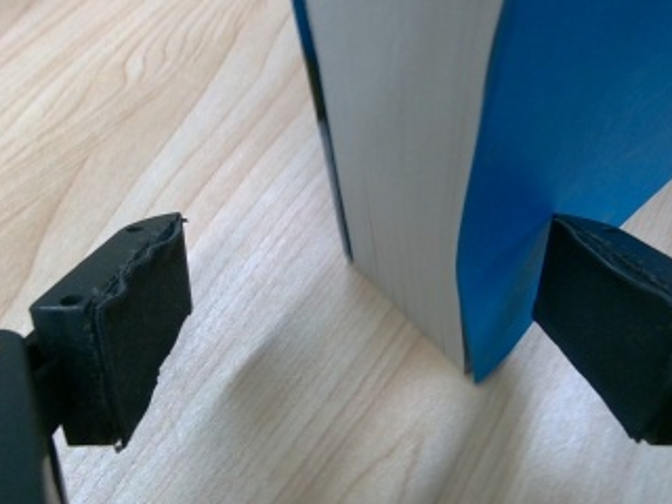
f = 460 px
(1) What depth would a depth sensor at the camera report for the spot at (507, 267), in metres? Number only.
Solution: 0.083
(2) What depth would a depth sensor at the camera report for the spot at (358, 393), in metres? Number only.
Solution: 0.111
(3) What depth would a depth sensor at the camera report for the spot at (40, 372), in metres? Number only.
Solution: 0.062
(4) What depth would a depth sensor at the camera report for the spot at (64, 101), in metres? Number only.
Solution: 0.166
